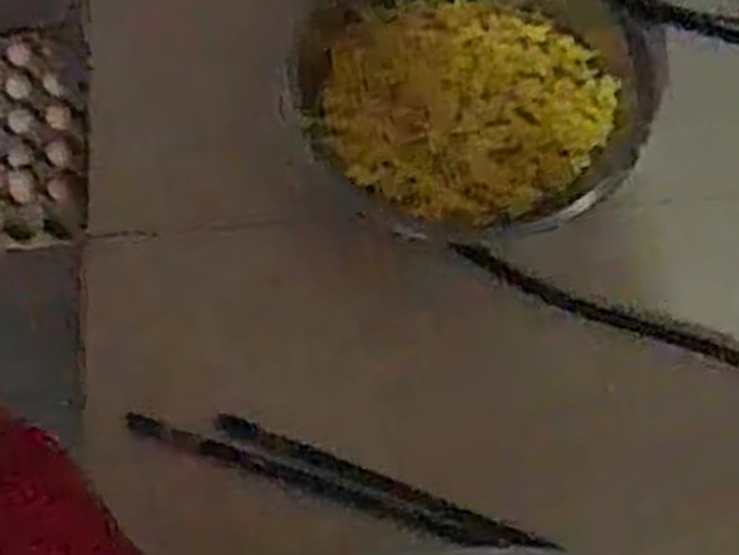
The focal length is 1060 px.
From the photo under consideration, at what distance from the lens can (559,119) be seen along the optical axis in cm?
50.8

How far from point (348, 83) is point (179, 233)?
0.363ft

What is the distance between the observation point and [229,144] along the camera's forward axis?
1.650 feet

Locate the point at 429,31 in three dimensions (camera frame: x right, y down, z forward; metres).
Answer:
(0.028, -0.116, 0.510)

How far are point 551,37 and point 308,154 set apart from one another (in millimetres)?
131

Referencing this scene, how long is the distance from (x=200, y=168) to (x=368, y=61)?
0.093 metres

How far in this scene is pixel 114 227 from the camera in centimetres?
51.8

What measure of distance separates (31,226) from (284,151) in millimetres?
125

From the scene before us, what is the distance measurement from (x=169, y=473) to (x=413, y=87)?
8.40 inches

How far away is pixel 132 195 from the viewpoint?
20.03 inches

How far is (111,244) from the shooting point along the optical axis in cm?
52.1

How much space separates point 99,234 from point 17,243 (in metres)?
0.039

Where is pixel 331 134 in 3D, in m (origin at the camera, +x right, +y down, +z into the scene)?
(-0.018, -0.067, 0.506)

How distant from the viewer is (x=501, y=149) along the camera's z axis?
20.14 inches

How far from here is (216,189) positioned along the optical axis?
51.4 cm

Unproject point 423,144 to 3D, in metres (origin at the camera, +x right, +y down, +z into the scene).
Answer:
(0.025, -0.063, 0.508)

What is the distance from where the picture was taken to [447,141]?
508mm

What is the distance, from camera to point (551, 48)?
52.4cm
